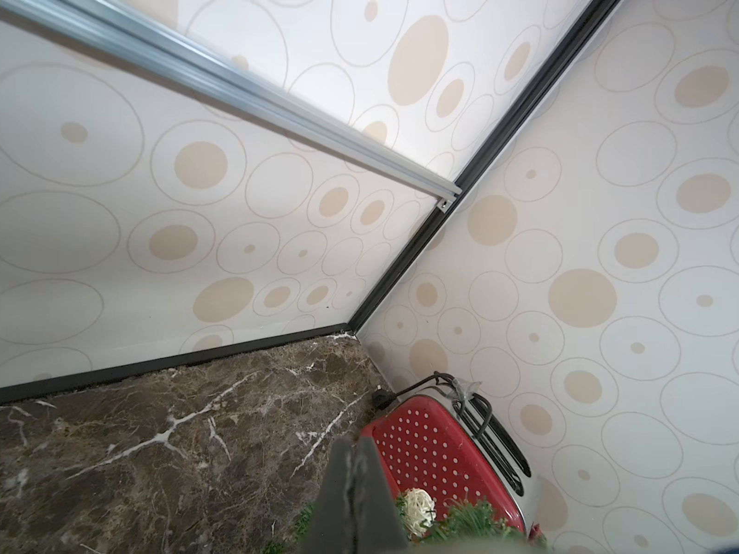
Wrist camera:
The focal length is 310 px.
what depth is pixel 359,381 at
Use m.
It's roughly 0.733 m from the lens.
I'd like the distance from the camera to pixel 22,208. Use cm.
Roughly 27.1 cm from the viewpoint.
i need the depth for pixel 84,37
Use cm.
It's roughly 20.1 cm from the lens.
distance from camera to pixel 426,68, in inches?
The camera is 17.6 in from pixel 426,68.
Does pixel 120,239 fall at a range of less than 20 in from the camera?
yes
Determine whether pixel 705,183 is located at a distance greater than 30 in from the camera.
no
